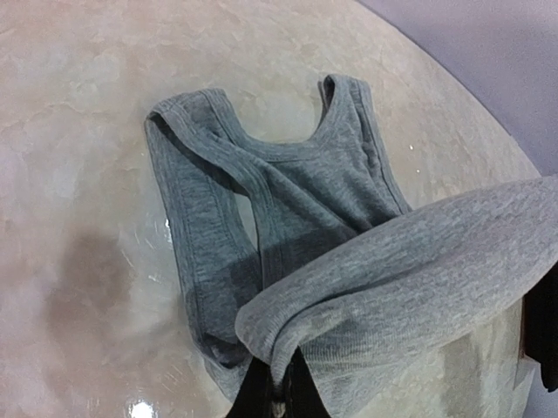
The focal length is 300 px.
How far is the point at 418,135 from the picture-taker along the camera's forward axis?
29.9 centimetres

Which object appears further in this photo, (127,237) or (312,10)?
(312,10)

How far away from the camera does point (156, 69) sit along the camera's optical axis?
7.29 inches

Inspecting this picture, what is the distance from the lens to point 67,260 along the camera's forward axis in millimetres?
146

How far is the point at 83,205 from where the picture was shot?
0.155m

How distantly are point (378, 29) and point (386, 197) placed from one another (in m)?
0.215

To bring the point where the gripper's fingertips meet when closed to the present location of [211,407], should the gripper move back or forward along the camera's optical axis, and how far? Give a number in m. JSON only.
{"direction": "back", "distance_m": 0.035}

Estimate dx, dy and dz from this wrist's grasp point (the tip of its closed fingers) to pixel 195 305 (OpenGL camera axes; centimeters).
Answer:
(-5.2, -1.1, -8.3)

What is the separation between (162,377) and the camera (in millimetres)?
160

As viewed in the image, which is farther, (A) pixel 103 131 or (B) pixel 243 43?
(B) pixel 243 43

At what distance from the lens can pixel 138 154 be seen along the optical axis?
0.572 ft

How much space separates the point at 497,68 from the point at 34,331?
2.010ft

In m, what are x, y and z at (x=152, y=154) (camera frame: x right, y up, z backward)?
(-0.080, 0.032, -0.178)

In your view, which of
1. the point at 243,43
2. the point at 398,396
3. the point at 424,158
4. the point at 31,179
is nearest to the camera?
the point at 31,179

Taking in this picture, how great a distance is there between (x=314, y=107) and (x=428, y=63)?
0.770 ft

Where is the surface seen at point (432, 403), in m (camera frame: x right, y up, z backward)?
(0.186, -0.239, -0.266)

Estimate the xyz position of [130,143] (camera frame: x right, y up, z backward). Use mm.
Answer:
(-94, 39, -173)

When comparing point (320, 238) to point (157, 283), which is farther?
point (320, 238)

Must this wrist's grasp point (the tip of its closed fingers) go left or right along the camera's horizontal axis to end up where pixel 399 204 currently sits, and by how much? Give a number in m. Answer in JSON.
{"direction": "right", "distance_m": 0.114}

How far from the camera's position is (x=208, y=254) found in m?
0.185

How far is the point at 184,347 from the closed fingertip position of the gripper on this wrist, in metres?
0.105

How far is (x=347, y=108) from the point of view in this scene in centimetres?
24.5

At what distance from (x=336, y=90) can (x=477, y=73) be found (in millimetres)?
323

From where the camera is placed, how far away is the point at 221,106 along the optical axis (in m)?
0.183

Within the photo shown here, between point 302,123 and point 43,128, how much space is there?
0.193 meters

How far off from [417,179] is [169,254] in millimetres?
248

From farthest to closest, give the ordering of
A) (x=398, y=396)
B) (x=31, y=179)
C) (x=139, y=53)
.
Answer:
1. (x=398, y=396)
2. (x=139, y=53)
3. (x=31, y=179)
